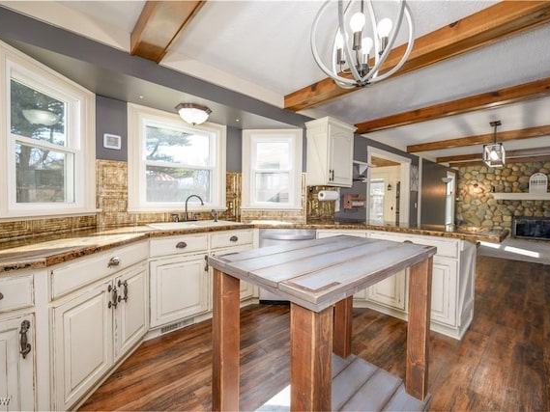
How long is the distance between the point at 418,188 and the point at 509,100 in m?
3.33

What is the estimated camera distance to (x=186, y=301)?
2.15 metres

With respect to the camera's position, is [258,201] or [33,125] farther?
[258,201]

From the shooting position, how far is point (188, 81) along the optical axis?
2.16 metres

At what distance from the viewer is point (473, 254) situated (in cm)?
241

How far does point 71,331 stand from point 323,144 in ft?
9.78

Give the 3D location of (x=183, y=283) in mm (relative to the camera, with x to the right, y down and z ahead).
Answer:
(-810, 678, 2121)

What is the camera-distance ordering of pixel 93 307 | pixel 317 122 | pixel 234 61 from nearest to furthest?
1. pixel 93 307
2. pixel 234 61
3. pixel 317 122

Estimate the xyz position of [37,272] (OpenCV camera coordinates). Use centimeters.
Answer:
(-108, 30, 107)

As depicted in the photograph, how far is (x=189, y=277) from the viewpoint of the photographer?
2158 millimetres

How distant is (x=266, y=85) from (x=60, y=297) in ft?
8.29

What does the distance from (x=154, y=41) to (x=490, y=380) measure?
3.26 metres

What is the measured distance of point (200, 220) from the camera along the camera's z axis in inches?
112

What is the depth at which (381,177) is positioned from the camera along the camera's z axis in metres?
6.09

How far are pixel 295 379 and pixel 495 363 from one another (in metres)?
1.94

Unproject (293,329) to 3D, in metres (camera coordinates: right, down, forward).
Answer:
(0.06, 0.43, 0.86)

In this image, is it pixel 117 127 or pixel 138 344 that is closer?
pixel 138 344

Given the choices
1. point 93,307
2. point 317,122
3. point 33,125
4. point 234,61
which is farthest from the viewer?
point 317,122

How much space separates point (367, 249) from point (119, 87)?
2288 millimetres

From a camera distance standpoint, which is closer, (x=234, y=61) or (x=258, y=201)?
(x=234, y=61)

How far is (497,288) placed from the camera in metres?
3.48

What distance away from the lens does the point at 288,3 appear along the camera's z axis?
1.55 m

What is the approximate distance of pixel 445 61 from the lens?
2.14 m
